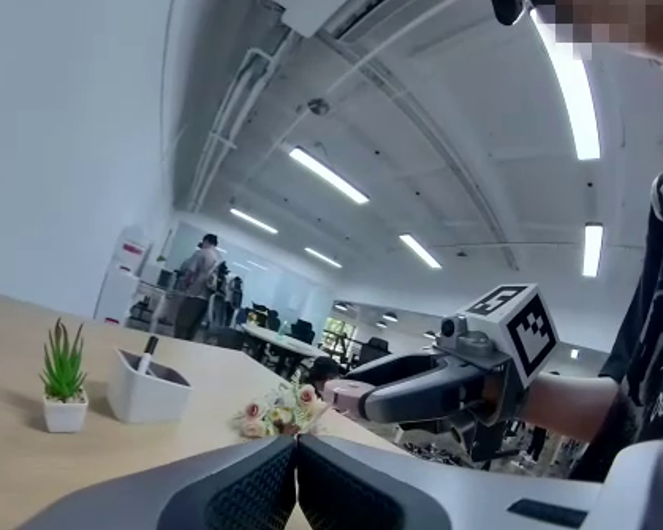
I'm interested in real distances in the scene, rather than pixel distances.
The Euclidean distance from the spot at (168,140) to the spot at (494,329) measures 3.17 m.
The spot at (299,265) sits 5.52 m from the camera.
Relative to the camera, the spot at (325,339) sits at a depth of 5.40 m.
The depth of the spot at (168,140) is 2.24 m.
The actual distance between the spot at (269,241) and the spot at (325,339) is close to 2.62 m.
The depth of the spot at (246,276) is 4.96 m.
